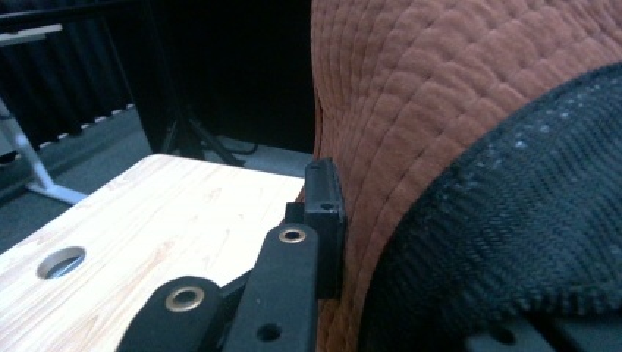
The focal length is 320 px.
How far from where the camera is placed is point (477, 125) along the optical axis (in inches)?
2.40

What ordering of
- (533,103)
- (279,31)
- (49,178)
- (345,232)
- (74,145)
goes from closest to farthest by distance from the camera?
(533,103) < (345,232) < (279,31) < (49,178) < (74,145)

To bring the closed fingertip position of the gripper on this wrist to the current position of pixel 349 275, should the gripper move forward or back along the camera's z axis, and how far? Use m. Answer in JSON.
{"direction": "back", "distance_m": 0.028}

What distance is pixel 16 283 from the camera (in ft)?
1.185

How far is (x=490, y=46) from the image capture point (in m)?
0.066

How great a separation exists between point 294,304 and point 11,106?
2.384 meters

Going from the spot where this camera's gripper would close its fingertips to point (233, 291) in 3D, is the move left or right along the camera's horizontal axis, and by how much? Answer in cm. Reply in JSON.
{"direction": "left", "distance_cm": 2.7}

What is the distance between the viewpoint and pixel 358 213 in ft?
0.272

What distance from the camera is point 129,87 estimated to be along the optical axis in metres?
1.339

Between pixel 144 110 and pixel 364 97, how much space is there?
1542mm

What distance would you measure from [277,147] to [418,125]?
5.371ft

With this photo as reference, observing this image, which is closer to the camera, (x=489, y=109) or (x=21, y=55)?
(x=489, y=109)

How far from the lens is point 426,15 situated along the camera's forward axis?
73mm

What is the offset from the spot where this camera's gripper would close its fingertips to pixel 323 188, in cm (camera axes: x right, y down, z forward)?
(-0.6, -0.4, -1.6)

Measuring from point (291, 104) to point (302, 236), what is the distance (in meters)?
1.470

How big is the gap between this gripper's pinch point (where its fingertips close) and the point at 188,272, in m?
0.311

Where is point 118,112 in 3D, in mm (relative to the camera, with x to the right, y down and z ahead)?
(-1423, -474, 2333)

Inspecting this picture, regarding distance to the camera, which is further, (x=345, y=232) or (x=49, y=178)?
(x=49, y=178)

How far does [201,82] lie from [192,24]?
0.897 feet

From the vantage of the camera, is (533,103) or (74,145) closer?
(533,103)

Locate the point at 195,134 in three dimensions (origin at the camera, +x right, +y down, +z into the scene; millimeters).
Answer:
(-561, -205, 1546)

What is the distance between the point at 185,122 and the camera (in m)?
1.473

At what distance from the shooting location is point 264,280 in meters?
0.063

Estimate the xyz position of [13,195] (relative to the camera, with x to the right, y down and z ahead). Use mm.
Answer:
(-1455, 95, 1548)

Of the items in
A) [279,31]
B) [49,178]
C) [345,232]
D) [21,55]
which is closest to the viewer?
[345,232]

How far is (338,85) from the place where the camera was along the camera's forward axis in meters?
0.103

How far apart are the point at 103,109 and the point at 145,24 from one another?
1332 mm
